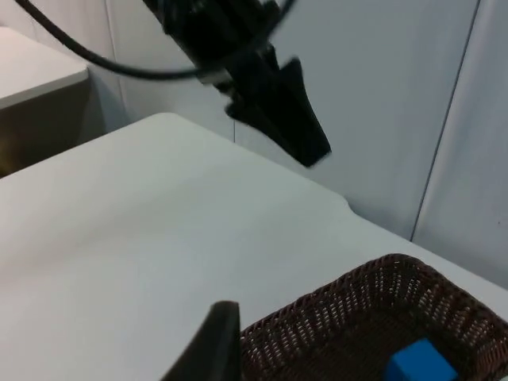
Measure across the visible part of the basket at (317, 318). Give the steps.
Real span ≈ 26.3 cm
Opposite edges: (266, 317), (499, 317)
Apparent span = 499 − 266 = 233 px
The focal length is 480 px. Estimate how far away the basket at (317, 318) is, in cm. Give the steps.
Depth = focal length × real span ÷ apparent span = 480 × 26.3 ÷ 233 = 54.2 cm
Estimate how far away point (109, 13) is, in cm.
105.4
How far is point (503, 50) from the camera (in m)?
0.56
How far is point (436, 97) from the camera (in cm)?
64.3
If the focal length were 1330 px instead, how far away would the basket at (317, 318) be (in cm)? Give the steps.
Depth = focal length × real span ÷ apparent span = 1330 × 26.3 ÷ 233 = 150.1 cm
